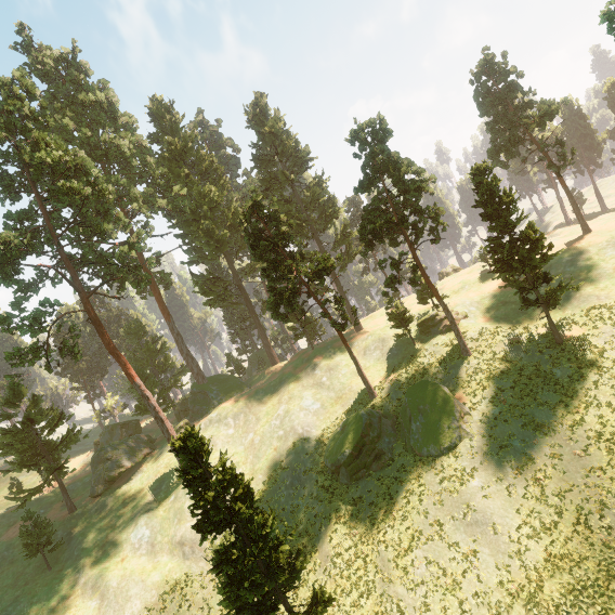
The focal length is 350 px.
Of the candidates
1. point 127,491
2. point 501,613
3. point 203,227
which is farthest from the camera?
point 203,227

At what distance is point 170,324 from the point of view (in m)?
55.3

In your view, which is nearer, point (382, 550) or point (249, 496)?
point (249, 496)

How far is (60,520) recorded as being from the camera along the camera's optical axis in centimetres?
4015

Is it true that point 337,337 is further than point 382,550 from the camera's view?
Yes

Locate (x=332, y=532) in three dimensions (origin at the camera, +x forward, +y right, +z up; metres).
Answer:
(27.79, 1.96, -17.62)

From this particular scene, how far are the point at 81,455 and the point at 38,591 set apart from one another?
118 ft

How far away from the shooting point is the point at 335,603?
77.4 ft

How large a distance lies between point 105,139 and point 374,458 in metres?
48.9

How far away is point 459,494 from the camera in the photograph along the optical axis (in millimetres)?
24087

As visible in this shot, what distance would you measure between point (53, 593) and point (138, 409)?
22.2 metres

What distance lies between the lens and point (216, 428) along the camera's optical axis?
4520 cm

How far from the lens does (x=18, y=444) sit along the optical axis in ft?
123

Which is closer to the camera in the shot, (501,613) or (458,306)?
(501,613)

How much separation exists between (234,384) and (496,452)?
126 ft

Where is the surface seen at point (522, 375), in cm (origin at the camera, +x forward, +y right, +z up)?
(2881, 1745, -546)

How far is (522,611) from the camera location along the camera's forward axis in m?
18.8

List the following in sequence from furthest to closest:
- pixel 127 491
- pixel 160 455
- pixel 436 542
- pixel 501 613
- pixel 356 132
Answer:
pixel 160 455 → pixel 127 491 → pixel 356 132 → pixel 436 542 → pixel 501 613

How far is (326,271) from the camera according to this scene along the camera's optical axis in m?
33.4

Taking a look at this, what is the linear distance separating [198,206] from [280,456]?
129ft

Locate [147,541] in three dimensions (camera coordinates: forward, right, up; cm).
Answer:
(3359, -1542, -2253)

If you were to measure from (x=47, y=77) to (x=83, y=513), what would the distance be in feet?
193

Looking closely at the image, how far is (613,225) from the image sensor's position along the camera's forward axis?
40538mm
